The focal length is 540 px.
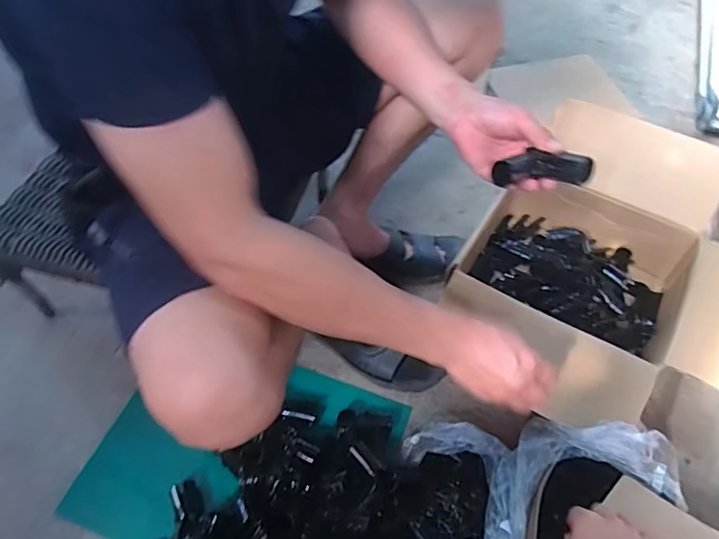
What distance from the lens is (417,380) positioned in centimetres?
83.9

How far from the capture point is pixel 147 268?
0.530 meters

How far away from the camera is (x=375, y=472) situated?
0.702 metres

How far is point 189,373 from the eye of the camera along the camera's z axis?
46.4 centimetres

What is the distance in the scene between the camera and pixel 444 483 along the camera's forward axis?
0.752 m

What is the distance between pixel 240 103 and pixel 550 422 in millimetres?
559

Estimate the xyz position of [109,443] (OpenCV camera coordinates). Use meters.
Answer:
(-0.364, 0.253, 0.788)

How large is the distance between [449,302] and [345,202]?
0.230 meters

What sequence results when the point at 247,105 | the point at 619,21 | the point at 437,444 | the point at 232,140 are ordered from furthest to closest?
the point at 619,21, the point at 437,444, the point at 247,105, the point at 232,140

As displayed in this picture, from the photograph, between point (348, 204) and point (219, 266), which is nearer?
point (219, 266)

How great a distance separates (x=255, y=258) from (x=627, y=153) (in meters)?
0.735

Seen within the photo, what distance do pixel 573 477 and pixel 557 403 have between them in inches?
4.04

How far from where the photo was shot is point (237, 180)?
45.2 centimetres

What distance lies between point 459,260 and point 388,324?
1.012 feet

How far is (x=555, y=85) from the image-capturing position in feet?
4.288

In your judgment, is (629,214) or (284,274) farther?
(629,214)

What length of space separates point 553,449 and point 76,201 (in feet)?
2.193

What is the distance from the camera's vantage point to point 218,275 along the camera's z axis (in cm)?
48.3

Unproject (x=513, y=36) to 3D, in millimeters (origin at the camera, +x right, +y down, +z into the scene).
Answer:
(414, -628, 1460)

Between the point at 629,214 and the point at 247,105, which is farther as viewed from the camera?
the point at 629,214

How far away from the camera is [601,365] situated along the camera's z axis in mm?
728

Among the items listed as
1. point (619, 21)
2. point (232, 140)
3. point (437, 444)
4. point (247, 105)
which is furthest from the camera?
point (619, 21)

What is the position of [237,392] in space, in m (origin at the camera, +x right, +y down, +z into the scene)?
(-0.107, 0.107, 0.472)
